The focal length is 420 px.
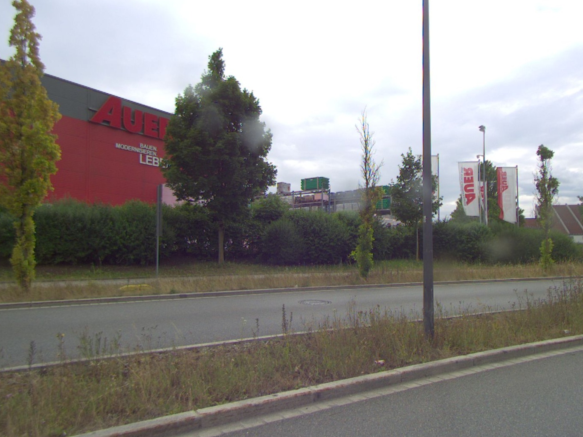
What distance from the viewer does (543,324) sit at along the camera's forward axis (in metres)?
7.12

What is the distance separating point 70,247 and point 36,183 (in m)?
7.34

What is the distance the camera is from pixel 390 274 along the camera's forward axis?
13.6 metres

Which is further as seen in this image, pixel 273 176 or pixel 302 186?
pixel 302 186

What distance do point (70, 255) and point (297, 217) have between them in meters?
10.6

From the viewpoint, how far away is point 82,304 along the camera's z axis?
853cm

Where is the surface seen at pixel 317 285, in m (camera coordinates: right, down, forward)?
(0.75, 1.85, 12.04)

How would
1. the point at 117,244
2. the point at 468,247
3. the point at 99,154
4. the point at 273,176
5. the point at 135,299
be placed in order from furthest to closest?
the point at 99,154, the point at 468,247, the point at 273,176, the point at 117,244, the point at 135,299

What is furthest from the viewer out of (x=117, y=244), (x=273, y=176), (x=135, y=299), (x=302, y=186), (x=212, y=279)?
(x=302, y=186)

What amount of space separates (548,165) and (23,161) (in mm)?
20126

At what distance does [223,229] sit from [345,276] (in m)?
9.97

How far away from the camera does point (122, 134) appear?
3176 cm

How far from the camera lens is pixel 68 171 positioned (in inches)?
1126

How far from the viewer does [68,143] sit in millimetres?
28642

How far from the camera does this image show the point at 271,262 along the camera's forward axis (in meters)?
21.2

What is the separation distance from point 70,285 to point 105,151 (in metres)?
22.8

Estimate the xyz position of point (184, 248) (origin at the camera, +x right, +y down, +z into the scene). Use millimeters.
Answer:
(-5731, 1549, 22791)

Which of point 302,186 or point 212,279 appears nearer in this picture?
point 212,279

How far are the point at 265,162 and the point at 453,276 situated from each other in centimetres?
976

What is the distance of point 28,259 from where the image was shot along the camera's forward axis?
33.1 feet

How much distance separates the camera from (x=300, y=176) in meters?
35.9

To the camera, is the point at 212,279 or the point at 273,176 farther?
the point at 273,176

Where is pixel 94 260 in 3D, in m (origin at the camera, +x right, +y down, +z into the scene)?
(-8.28, 1.69, 17.87)
